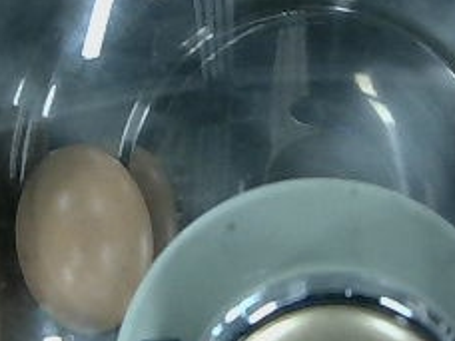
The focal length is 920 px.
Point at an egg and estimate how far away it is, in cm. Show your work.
Location: (82, 224)
Endpoints: (84, 146), (84, 330)
Span in the image = 330 - 146 = 184 px
Actual span ≈ 5.6 cm
Depth = focal length * actual span / span in the image = 920 * 5.6 / 184 = 28.0 cm
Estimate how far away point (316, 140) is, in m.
0.29
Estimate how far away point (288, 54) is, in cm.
27.9
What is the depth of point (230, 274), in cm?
16.5
